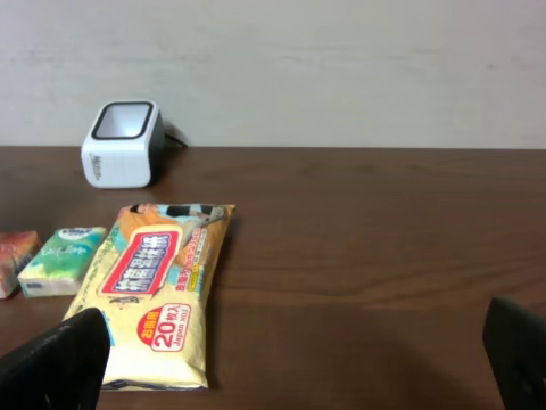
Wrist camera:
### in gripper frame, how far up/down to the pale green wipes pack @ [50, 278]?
down: 11.7cm

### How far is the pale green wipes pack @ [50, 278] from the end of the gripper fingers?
29.9cm

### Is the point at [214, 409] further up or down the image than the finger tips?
down

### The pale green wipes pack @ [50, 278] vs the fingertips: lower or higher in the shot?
higher

